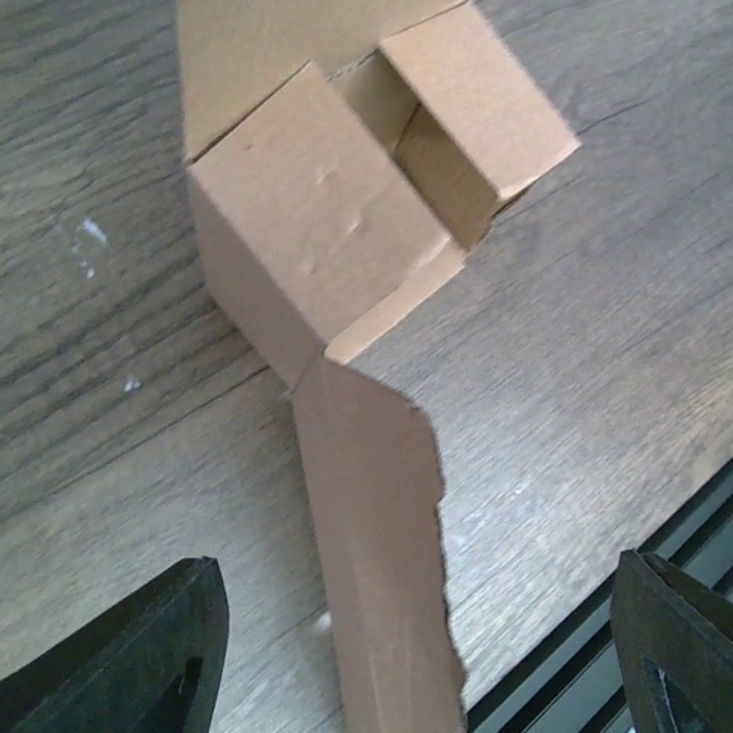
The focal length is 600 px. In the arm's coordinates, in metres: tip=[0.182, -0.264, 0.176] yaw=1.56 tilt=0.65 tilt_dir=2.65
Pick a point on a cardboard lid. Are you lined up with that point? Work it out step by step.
Cardboard lid: pixel (243, 46)
Spot straight below the gripper: (290, 505)
Error right in the image ≈ -0.029 m
Error up in the image ≈ 0.105 m
Image right, in the arm's axes = (cos(yaw), sin(yaw)) = (cos(1.56), sin(1.56)) = (0.011, 1.000)
Image up, in the arm's axes = (-sin(yaw), cos(yaw)) = (-1.000, 0.011)
Move = error right * image right + error up * image up = -0.029 * (0.011, 1.000) + 0.105 * (-1.000, 0.011) = (-0.105, -0.028) m
New position = tip + move = (0.182, -0.264) + (-0.105, -0.028) = (0.077, -0.292) m
Distance to move = sqrt((-0.105)^2 + (-0.028)^2) = 0.109 m
Lined up (within 0.02 m)? 0.109 >= 0.02, so no
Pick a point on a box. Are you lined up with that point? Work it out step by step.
Box: pixel (361, 133)
Spot straight below the gripper: (290, 505)
Error right in the image ≈ 0.000 m
Error up in the image ≈ 0.098 m
Image right, in the arm's axes = (cos(yaw), sin(yaw)) = (cos(1.56), sin(1.56)) = (0.011, 1.000)
Image up, in the arm's axes = (-sin(yaw), cos(yaw)) = (-1.000, 0.011)
Move = error right * image right + error up * image up = 0.000 * (0.011, 1.000) + 0.098 * (-1.000, 0.011) = (-0.098, 0.001) m
New position = tip + move = (0.182, -0.264) + (-0.098, 0.001) = (0.084, -0.263) m
Distance to move = sqrt((-0.098)^2 + 0.001^2) = 0.098 m
Lined up (within 0.02 m)? 0.098 >= 0.02, so no
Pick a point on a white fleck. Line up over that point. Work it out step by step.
White fleck: pixel (86, 225)
Spot straight below the gripper: (290, 505)
Error right in the image ≈ -0.083 m
Error up in the image ≈ 0.113 m
Image right, in the arm's axes = (cos(yaw), sin(yaw)) = (cos(1.56), sin(1.56)) = (0.011, 1.000)
Image up, in the arm's axes = (-sin(yaw), cos(yaw)) = (-1.000, 0.011)
Move = error right * image right + error up * image up = -0.083 * (0.011, 1.000) + 0.113 * (-1.000, 0.011) = (-0.114, -0.082) m
New position = tip + move = (0.182, -0.264) + (-0.114, -0.082) = (0.068, -0.346) m
Distance to move = sqrt((-0.114)^2 + (-0.082)^2) = 0.140 m
Lined up to begin with (within 0.02 m)? 0.140 >= 0.02, so no
